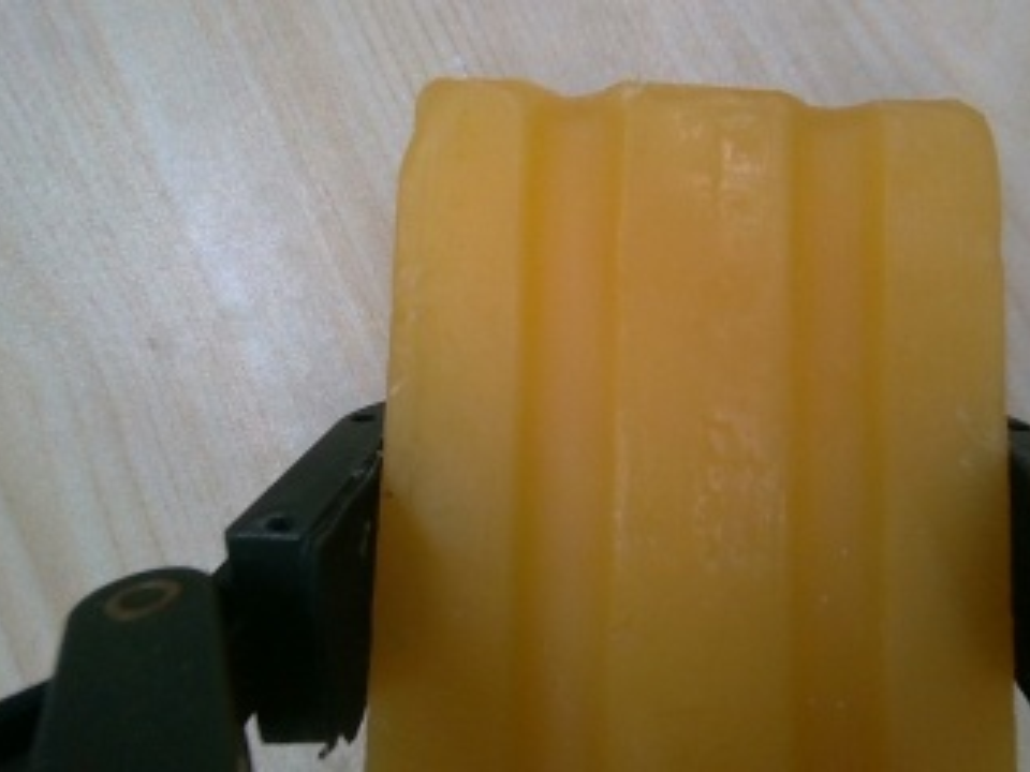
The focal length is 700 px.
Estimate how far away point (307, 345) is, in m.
0.108
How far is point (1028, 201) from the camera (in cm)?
11.3
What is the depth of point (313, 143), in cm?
11.0
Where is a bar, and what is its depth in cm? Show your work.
Position in the image: (700, 400)
Edge pixels: (384, 426), (1002, 426)
Apparent size = 1002 - 384 = 618 px
Real size ≈ 6.7 cm
Distance = focal length · real size / apparent size = 700 · 6.7 / 618 = 7.6 cm
